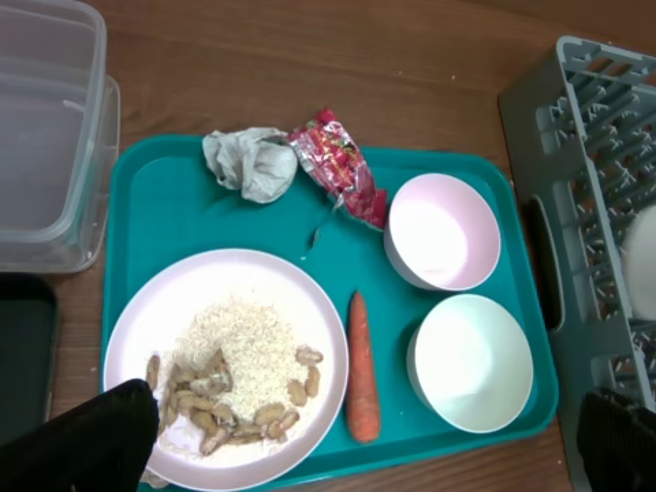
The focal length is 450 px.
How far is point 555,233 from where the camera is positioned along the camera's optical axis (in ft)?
1.519

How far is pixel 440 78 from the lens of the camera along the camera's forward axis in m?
0.552

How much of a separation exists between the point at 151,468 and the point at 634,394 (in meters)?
0.399

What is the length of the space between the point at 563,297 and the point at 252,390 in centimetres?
32.6

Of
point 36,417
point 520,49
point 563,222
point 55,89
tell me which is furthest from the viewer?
point 520,49

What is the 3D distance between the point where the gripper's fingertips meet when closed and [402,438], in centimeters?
33.6

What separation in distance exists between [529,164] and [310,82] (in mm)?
271

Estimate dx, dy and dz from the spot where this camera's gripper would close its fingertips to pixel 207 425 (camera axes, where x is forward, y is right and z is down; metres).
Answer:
(0.249, -0.098, 0.102)

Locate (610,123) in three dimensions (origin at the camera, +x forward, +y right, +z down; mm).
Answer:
(561, 379, -165)

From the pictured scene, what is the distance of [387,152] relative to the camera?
1.556 ft

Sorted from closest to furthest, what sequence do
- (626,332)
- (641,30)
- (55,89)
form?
(626,332), (55,89), (641,30)

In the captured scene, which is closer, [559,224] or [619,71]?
[559,224]

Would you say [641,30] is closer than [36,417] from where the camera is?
No

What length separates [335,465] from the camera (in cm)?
36.3

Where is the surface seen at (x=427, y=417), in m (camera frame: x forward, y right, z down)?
(0.405, 0.093, 0.160)

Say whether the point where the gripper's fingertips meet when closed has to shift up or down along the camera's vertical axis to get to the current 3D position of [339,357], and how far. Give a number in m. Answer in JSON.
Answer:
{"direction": "down", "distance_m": 0.063}

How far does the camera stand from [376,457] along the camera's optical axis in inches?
14.68

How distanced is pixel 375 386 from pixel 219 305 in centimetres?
15.0

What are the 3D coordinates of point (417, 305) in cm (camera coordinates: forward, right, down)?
(43.9, 9.0, 6.0)

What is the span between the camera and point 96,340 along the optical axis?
363 millimetres

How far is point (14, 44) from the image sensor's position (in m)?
0.374

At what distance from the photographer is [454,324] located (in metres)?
0.410

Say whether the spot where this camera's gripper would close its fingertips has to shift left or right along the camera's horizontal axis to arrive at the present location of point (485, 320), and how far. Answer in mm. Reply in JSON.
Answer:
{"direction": "right", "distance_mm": 144}

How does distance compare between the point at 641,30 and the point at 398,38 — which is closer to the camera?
the point at 398,38

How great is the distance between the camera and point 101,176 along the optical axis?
39.3 centimetres

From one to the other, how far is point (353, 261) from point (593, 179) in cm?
25.5

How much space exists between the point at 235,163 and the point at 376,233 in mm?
155
